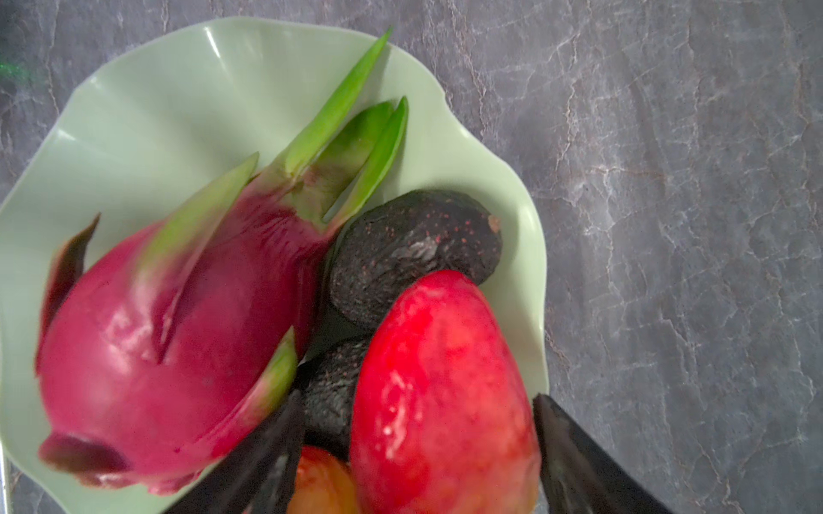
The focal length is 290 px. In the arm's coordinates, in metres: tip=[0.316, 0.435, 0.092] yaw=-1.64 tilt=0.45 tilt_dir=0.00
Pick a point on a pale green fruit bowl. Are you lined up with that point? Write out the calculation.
Pale green fruit bowl: pixel (212, 95)
Spot straight below the gripper: (411, 413)
Offset right in the image ≈ -0.081 m
Offset up in the image ≈ 0.108 m
Image right, in the arm's axes = (cos(yaw), sin(yaw)) = (cos(-1.64), sin(-1.64)) = (-0.069, -0.998)
Image up, in the arm's axes = (-sin(yaw), cos(yaw)) = (0.998, -0.069)
Move = offset right × image right + offset up × image up = -0.081 × (-0.069, -0.998) + 0.108 × (0.998, -0.069) = (0.113, 0.073) m
Target = tip + move = (0.316, 0.435) + (0.113, 0.073) = (0.429, 0.508) m
Length of the move = √(0.113² + 0.073²) = 0.135 m
Lined up (within 0.02 m)? 0.135 ≥ 0.02, so no
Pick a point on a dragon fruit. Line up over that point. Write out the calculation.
Dragon fruit: pixel (175, 333)
Spot straight below the gripper: (411, 413)
Offset right in the image ≈ -0.073 m
Offset up in the image ≈ 0.026 m
Image right, in the arm's axes = (cos(yaw), sin(yaw)) = (cos(-1.64), sin(-1.64)) = (-0.069, -0.998)
Image up, in the arm's axes = (-sin(yaw), cos(yaw)) = (0.998, -0.069)
Move = offset right × image right + offset up × image up = -0.073 × (-0.069, -0.998) + 0.026 × (0.998, -0.069) = (0.031, 0.071) m
Target = tip + move = (0.316, 0.435) + (0.031, 0.071) = (0.347, 0.506) m
Length of the move = √(0.031² + 0.071²) = 0.077 m
Lined up before the move (within 0.02 m)? 0.077 ≥ 0.02, so no
